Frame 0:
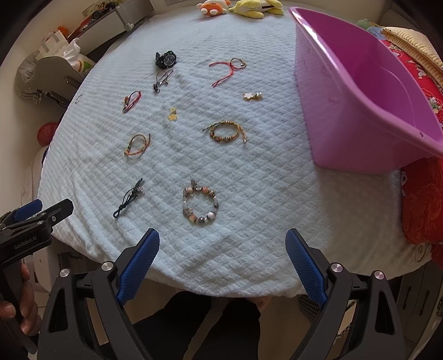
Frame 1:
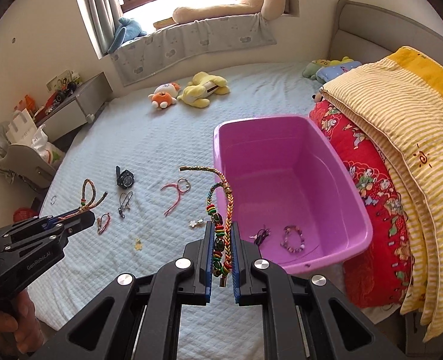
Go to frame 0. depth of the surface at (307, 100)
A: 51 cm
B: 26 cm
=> B: 26 cm
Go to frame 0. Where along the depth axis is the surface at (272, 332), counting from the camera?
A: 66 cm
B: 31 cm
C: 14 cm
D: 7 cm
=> A: 66 cm
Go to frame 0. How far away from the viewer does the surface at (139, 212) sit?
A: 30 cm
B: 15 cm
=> A: 30 cm
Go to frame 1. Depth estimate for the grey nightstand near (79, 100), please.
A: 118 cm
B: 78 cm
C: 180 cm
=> B: 78 cm
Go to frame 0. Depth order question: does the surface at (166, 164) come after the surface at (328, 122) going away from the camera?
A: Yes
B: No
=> A: Yes
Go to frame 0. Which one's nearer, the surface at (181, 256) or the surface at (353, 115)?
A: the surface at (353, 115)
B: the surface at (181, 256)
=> A: the surface at (353, 115)
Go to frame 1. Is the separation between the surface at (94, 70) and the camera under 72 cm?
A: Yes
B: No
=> B: No
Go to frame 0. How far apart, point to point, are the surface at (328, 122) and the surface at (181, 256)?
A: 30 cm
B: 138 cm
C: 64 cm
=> A: 30 cm
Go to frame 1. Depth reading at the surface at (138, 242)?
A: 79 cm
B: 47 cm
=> B: 47 cm
